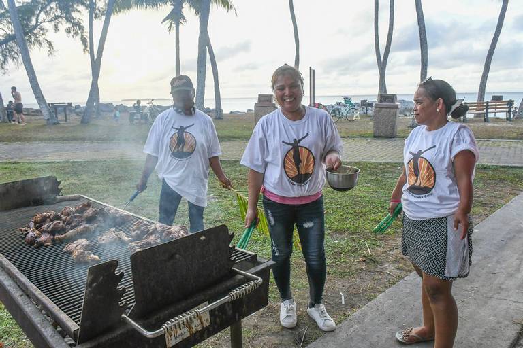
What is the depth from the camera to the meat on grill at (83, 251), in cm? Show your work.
Edge pixels: (63, 249), (100, 260)
Physical span across the line of sight ≈ 27.4 cm
Span in pixels = √((100 - 63)² + (260 - 249)²) = 39 px
Focal length ≈ 380 px
Distance = focal length × physical span / span in pixels = 380 × 27.4 / 39 = 267.0 cm
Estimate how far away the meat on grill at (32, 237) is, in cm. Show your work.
Edge pixels: (37, 230), (26, 243)
Physical span across the line of sight ≈ 14.0 cm
Span in pixels = √((37 - 26)² + (243 - 230)²) = 17 px
Distance = focal length × physical span / span in pixels = 380 × 14.0 / 17 = 312.9 cm
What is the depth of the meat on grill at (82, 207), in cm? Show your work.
Edge pixels: (73, 212), (91, 203)
Physical span across the line of sight ≈ 19.2 cm
Span in pixels = √((91 - 73)² + (212 - 203)²) = 20 px
Distance = focal length × physical span / span in pixels = 380 × 19.2 / 20 = 364.8 cm
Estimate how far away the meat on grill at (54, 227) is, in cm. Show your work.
Edge pixels: (42, 232), (64, 223)
Physical span across the line of sight ≈ 20.3 cm
Span in pixels = √((64 - 42)² + (232 - 223)²) = 24 px
Distance = focal length × physical span / span in pixels = 380 × 20.3 / 24 = 321.4 cm
